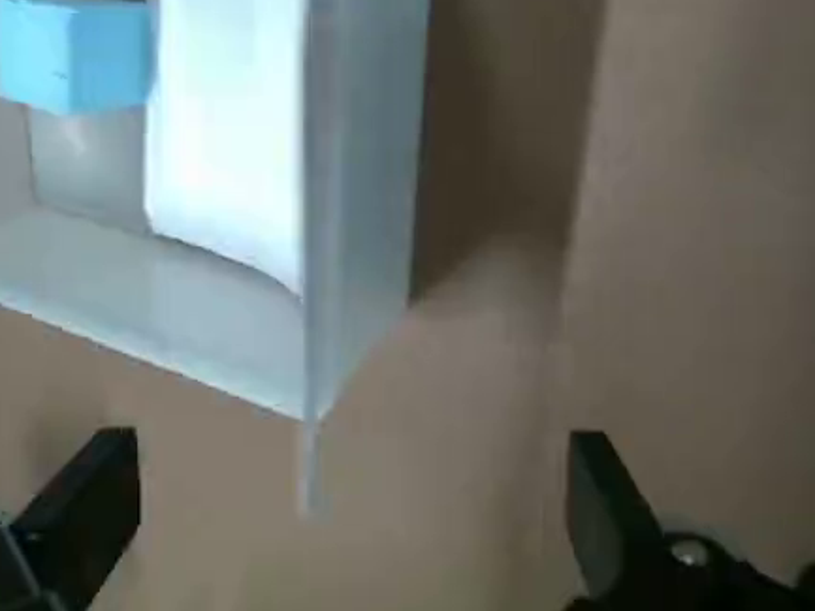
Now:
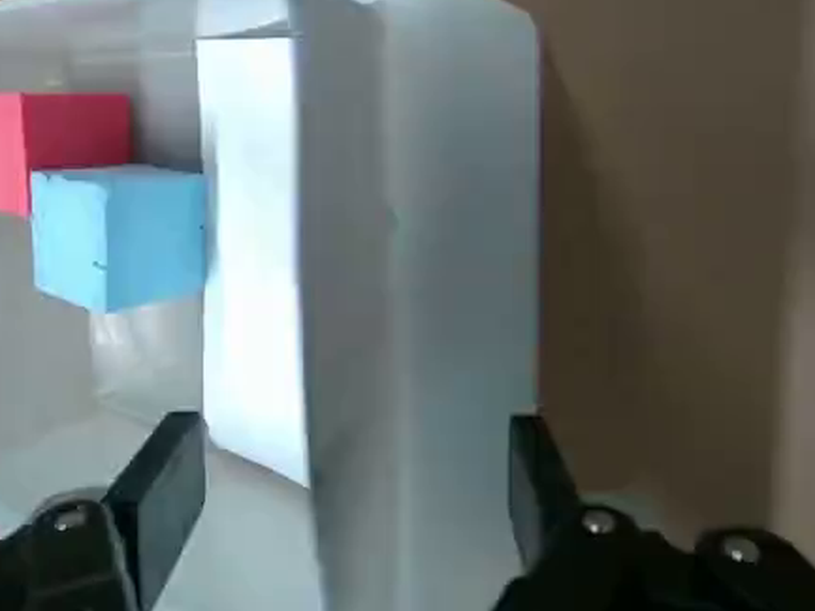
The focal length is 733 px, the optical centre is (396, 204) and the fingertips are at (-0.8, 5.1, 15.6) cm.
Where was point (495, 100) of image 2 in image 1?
out of view
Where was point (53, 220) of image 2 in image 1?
[14, 36]
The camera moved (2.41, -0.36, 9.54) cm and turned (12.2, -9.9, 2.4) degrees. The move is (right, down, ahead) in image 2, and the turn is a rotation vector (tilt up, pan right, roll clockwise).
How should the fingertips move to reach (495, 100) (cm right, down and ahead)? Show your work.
Same point in image 1: out of view, so can't triangulate
Depth by eye ≈ 23.4 cm
Right of the camera = (x - centre x) · depth / focal length = (495 - 396) · 23.4 / 733 = 3.2 cm
Down from the camera = (y - centre y) · depth / focal length = (100 - 204) · 23.4 / 733 = -3.3 cm
Offset = (right, down, depth) - fingertips = (3.2, -3.3, 23.4) - (-0.8, 5.1, 15.6) = (4.0, -8.4, 7.8) cm
Would closing now pinch that exact spot? no
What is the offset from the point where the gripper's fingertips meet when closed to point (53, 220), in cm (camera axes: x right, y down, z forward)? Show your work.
Same point in image 1: (14, 36)
Lens distortion: small
Corrected for the turn = (14, 36) rotated by (-12.2, 9.9, -2.4) degrees = (167, 213)
Disparity in x = 167 - 53 = 114 px
Pixels from centre = 167 - 396 = -229 px
Depth = (focal length · move right - pixels from centre · move ahead) / disparity = (733 · 2.41 - (-229) · 9.54) / 114 = (1766.53 - (-2184.66)) / 114 = 3951.19 / 114 = 34.7 cm
Right of the camera = (x - centre x) · depth / focal length = (53 - 396) · 34.7 / 733 = -16.2 cm
Down from the camera = (y - centre y) · depth / focal length = (220 - 204) · 34.7 / 733 = 0.8 cm
Offset = (right, down, depth) - fingertips = (-16.2, 0.8, 34.7) - (-0.8, 5.1, 15.6) = (-15.4, -4.3, 19.1) cm
Would closing now pinch that exact spot? no
